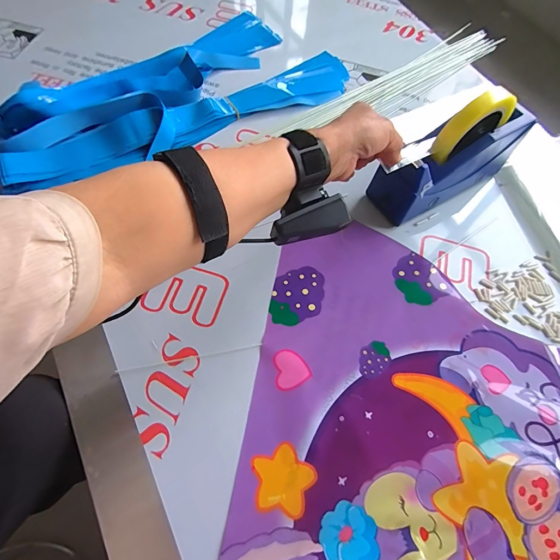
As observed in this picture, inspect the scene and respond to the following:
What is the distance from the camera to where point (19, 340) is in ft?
0.48

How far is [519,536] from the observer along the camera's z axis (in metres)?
0.32

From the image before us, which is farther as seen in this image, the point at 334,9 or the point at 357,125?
the point at 334,9

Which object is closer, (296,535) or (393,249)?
(296,535)

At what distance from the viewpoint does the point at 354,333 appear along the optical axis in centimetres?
39.4

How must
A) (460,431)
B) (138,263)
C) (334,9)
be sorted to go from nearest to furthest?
(138,263), (460,431), (334,9)

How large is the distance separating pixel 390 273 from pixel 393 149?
15.3cm

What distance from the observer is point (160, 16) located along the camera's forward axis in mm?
654

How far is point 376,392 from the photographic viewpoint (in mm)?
371

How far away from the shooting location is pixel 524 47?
1545 millimetres

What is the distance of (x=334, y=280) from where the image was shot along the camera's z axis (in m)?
0.42

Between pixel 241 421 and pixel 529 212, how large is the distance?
0.49m

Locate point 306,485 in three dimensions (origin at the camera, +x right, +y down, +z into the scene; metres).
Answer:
(0.025, 0.197, 0.328)

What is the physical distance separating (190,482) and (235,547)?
0.07 m

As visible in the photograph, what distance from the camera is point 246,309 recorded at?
0.40 m

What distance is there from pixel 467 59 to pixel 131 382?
2.553ft

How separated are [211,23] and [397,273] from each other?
0.59 m

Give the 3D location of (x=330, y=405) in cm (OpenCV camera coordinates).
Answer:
(5.3, 13.3, 36.2)

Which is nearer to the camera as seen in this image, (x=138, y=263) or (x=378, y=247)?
(x=138, y=263)

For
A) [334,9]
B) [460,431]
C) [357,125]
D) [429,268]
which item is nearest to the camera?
[357,125]

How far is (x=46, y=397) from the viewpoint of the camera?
13.06 inches

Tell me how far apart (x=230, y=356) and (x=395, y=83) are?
535 millimetres

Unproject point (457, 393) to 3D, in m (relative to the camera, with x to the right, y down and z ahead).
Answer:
(0.195, 0.125, 0.375)
